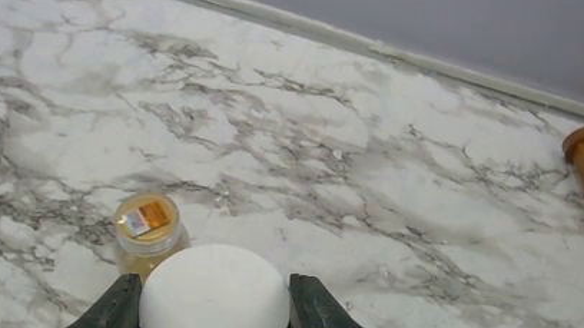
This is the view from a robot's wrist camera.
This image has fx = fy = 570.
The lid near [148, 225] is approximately 1.5 inches in width.
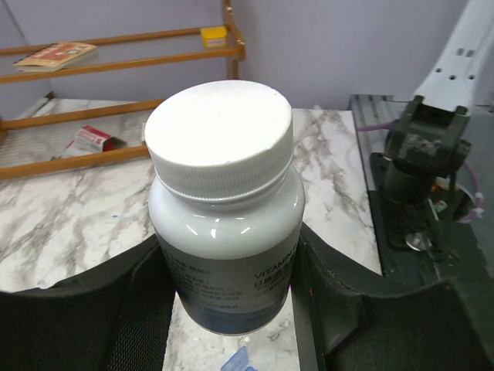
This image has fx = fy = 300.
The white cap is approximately 1.4 inches in width.
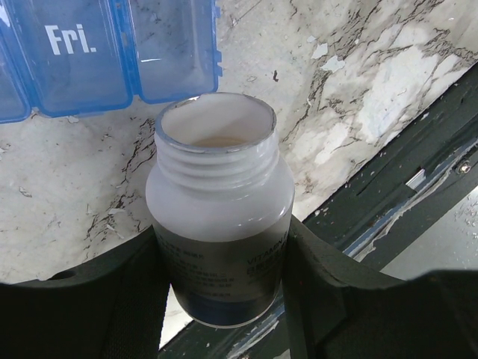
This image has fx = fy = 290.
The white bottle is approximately 1.8 inches in width.
